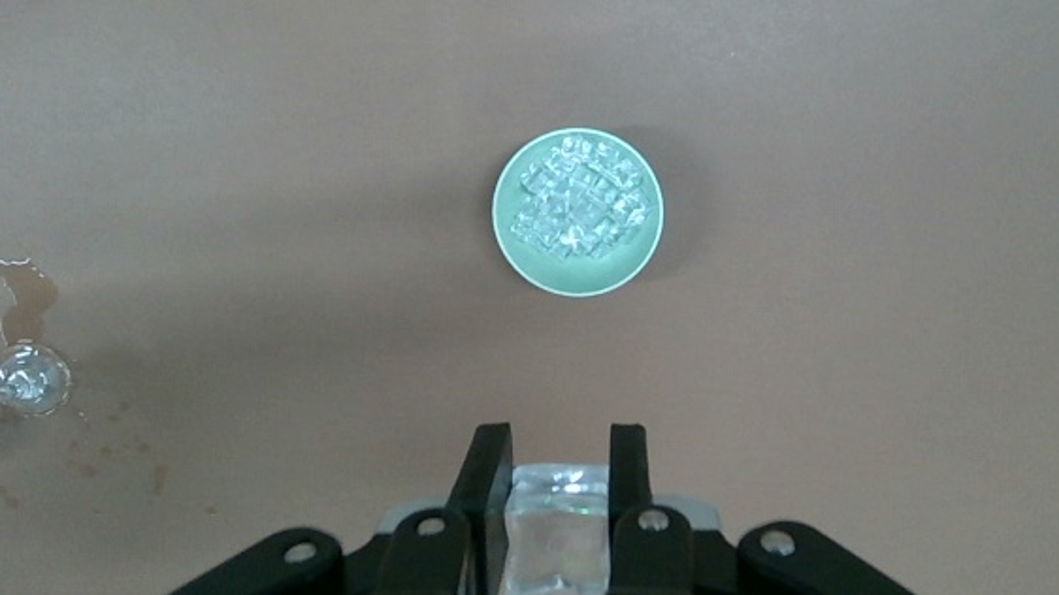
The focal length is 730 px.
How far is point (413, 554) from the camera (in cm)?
10.9
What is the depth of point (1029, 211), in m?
0.618
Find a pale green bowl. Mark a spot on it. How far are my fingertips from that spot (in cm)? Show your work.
Where the fingertips would meet: at (559, 464), depth ≈ 16.4 cm
Pale green bowl: at (579, 275), depth ≈ 59.6 cm
Ahead = object depth − fingertip depth = 59.6 − 16.4 = 43.2 cm
Right of the fingertips ≈ -1.2 cm
Down from the fingertips ≈ 0.3 cm
Total distance = √(ahead² + right² + down²) = √(43.2² + (-1.2)² + 0.3²) = 43.2 cm
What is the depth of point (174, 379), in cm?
65.6
